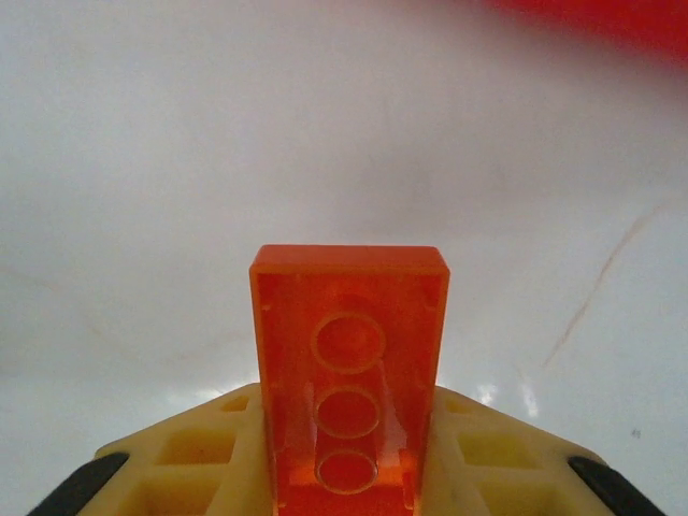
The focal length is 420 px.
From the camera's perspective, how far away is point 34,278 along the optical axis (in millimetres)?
187

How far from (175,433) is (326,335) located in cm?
3.0

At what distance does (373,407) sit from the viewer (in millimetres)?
73

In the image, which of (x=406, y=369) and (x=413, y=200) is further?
(x=413, y=200)

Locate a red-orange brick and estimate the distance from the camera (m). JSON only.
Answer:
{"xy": [349, 366], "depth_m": 0.069}

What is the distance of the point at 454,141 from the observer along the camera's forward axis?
0.155 metres

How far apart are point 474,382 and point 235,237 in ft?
0.374

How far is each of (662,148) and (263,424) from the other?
161 millimetres

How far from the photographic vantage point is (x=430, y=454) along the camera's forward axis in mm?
69

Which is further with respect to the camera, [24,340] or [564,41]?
[24,340]

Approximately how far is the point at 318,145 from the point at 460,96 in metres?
0.055

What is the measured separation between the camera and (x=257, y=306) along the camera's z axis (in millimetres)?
69

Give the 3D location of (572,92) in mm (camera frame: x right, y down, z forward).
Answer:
(81, -58, 147)

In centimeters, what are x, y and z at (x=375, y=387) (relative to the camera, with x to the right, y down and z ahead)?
(0.6, 2.2, 7.3)

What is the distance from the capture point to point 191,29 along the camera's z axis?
159 millimetres

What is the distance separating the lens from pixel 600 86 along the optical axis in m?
0.146

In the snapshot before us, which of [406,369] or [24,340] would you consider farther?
[24,340]

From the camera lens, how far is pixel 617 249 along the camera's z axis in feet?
0.509
